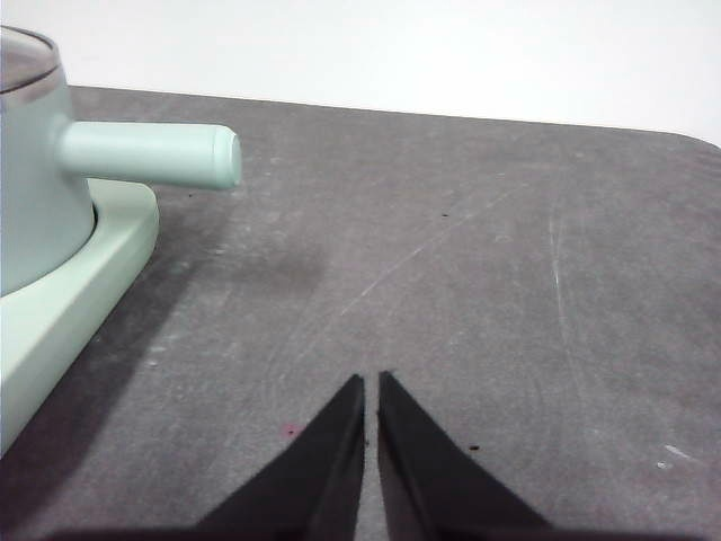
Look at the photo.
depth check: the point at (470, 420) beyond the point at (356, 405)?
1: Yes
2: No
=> 1
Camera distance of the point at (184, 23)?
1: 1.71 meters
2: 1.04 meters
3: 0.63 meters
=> 3
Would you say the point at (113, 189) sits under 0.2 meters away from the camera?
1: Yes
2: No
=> 2
